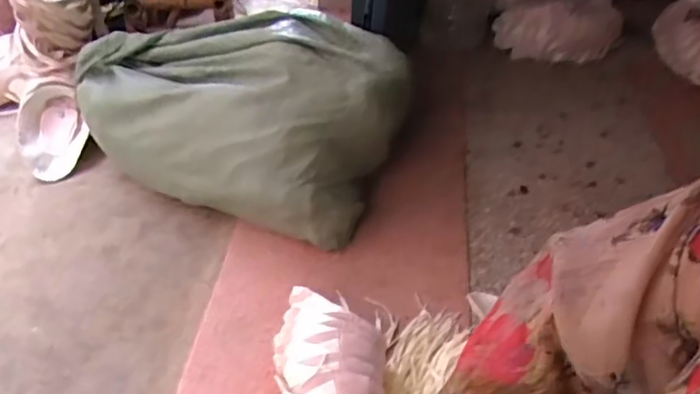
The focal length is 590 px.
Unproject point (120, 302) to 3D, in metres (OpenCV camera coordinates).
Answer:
(-0.450, 0.207, 1.149)

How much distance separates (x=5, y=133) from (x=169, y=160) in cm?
64.2

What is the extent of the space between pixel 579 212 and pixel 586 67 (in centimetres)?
77.2

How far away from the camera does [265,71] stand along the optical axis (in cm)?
119.3

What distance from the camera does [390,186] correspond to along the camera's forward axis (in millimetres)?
1355

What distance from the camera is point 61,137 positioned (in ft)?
4.896

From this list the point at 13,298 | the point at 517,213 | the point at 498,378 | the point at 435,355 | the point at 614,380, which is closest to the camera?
the point at 614,380

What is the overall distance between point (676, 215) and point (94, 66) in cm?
132.0

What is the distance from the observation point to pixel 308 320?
935mm

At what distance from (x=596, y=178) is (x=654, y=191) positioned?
0.137m

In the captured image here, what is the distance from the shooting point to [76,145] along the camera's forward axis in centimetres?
144.1

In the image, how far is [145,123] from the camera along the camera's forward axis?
125.5 centimetres

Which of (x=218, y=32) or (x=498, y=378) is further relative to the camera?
(x=218, y=32)

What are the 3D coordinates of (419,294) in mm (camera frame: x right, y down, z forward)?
(141, 196, 1187)

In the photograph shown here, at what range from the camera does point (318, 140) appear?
46.20 inches

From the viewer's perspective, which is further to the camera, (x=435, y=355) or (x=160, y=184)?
(x=160, y=184)

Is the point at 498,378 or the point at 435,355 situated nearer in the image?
the point at 498,378

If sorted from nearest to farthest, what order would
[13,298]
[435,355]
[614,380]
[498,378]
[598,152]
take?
[614,380] → [498,378] → [435,355] → [13,298] → [598,152]

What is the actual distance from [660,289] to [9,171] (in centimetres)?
161.1

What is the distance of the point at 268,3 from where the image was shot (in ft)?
8.089

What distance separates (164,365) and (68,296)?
0.846ft

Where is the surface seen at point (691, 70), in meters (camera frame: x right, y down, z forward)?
(1.076, -0.396, 1.860)

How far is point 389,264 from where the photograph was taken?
4.066ft
